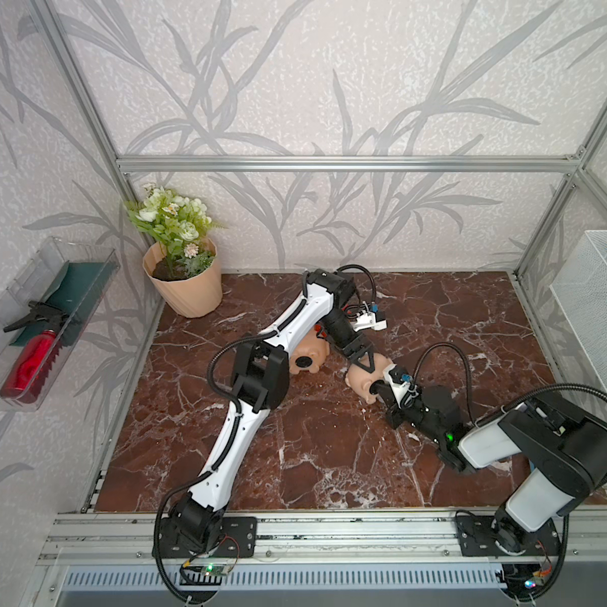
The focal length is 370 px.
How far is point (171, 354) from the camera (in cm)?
103.9
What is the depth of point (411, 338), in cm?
106.7
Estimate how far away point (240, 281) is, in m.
1.212
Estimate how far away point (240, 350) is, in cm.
65.2
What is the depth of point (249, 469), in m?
0.839
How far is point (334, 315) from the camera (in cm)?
83.9
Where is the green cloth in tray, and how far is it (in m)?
(72, 302), 0.725 m
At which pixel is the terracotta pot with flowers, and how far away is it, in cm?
(184, 268), 100.1 cm
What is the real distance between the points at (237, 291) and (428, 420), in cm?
71.7
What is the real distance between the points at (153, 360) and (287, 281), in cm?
45.7
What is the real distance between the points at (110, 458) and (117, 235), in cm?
56.4
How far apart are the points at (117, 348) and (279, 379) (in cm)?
61.6
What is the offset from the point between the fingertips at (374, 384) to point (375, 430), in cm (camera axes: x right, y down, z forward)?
0.2, 11.0, -0.3
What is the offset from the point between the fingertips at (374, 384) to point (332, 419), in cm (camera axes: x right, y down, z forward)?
-10.0, 8.9, 1.9
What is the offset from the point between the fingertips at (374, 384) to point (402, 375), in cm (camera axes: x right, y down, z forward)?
4.4, -4.6, -12.6
